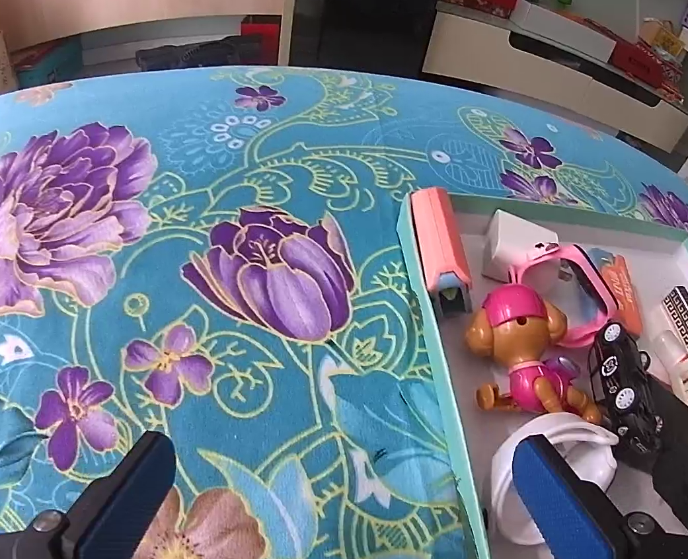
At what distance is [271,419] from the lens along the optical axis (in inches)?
6.47

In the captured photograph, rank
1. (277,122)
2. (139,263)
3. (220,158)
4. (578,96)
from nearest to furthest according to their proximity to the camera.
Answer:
(139,263) < (220,158) < (277,122) < (578,96)

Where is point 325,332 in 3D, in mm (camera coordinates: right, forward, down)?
(-9, 197, 26)

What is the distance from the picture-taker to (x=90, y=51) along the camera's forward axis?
4.171 feet

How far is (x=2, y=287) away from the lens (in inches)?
7.14

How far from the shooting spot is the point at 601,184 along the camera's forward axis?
336 mm

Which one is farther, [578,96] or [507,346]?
[578,96]

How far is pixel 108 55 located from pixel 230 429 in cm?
180.7

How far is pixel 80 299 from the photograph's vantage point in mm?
187

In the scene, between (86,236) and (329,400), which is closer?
(329,400)

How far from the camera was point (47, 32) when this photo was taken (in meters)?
1.00

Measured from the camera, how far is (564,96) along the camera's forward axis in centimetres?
126.1

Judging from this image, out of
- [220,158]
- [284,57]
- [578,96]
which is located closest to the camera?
[220,158]

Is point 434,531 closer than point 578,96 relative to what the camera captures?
Yes

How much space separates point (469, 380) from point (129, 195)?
23.6 cm

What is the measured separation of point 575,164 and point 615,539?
1.243 feet

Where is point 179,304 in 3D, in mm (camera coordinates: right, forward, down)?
(-84, 194, 12)

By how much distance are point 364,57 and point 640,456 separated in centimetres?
128.3

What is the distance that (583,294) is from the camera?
22.7 cm

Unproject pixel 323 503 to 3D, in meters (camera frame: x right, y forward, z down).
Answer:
(-0.008, 0.144, 0.089)

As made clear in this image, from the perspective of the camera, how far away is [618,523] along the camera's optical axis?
0.193 ft

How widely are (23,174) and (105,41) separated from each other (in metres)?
1.55

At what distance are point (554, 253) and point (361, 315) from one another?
0.361 feet
